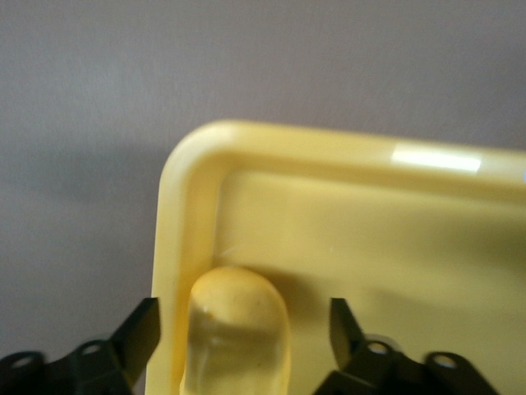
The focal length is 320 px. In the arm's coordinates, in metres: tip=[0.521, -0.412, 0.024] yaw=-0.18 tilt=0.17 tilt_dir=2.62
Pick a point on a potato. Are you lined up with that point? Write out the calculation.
Potato: pixel (239, 329)
Going straight down, the gripper lands at: (245, 321)
Gap right in the image ≈ -0.001 m
Gap up in the image ≈ -0.001 m
Image right, in the arm's axes = (cos(yaw), sin(yaw)) = (cos(-0.18), sin(-0.18)) = (0.984, -0.179)
Image up, in the arm's axes = (-sin(yaw), cos(yaw)) = (0.179, 0.984)
Move = gap right × image right + gap up × image up = -0.001 × (0.984, -0.179) + (-0.001) × (0.179, 0.984) = (-0.001, -0.001) m
Target = tip + move = (0.521, -0.412) + (-0.001, -0.001) = (0.520, -0.413) m
Length of the move = √((-0.001)² + (-0.001)²) = 0.001 m
Lined up (within 0.02 m)? 0.001 < 0.02, so yes
